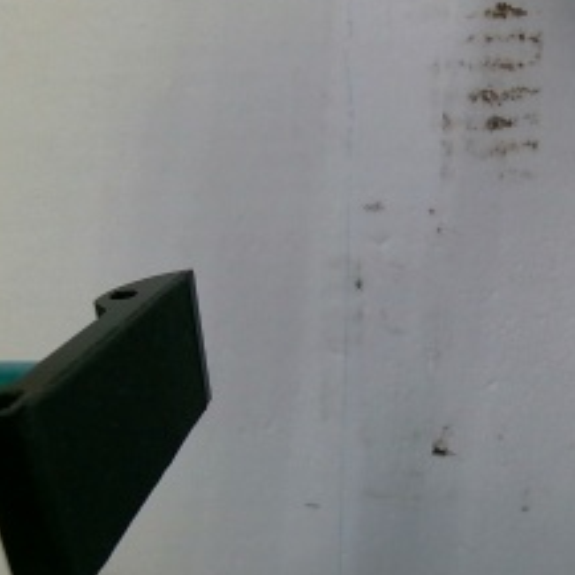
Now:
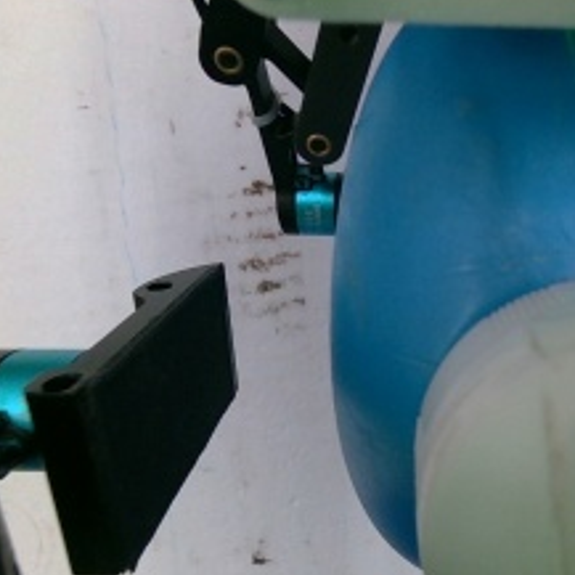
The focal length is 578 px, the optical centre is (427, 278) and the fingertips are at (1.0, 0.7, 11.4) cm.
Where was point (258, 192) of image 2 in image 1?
[502, 15]
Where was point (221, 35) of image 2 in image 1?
out of view
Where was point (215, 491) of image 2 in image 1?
[401, 360]
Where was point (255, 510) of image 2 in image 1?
[445, 387]
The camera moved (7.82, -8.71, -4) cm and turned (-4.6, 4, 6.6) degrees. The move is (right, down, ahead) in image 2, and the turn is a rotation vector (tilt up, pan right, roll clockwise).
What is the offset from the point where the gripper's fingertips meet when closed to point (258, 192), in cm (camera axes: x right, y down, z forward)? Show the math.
Same point in image 1: (502, 15)
Lens distortion: small
Corrected for the turn = (502, 15) rotated by (4.6, -4, -6.6) degrees = (429, -47)
Shift in y = -47 - 192 = -239 px
Pixels from centre = -47 - 278 = -325 px
Depth = (focal length × move down - pixels from centre × move ahead) / shift = (578 × (-8.71) - (-325) × (-4)) / (-239) = (-5034.38 - 1300) / (-239) = -6334.38 / (-239) = 26.5 cm
Right of the camera = (x - centre x) × depth / focal length = (258 - 427) × 26.5 / 578 = -7.7 cm
Down from the camera = (y - centre y) × depth / focal length = (192 - 278) × 26.5 / 578 = -3.9 cm
Offset = (right, down, depth) - fingertips = (-7.7, -3.9, 26.5) - (1.0, 0.7, 11.4) = (-8.7, -4.6, 15.1) cm
Would closing now pinch that exact spot? no
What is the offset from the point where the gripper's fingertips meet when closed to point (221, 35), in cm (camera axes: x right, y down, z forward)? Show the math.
Same point in image 1: out of view, so can't triangulate
Depth ≈ 13.2 cm
Right of the camera = (x - centre x) × depth / focal length = (221 - 427) × 13.2 / 578 = -4.7 cm
Down from the camera = (y - centre y) × depth / focal length = (35 - 278) × 13.2 / 578 = -5.5 cm
Offset = (right, down, depth) - fingertips = (-4.7, -5.5, 13.2) - (1.0, 0.7, 11.4) = (-5.7, -6.2, 1.8) cm
Would closing now pinch that exact spot? no
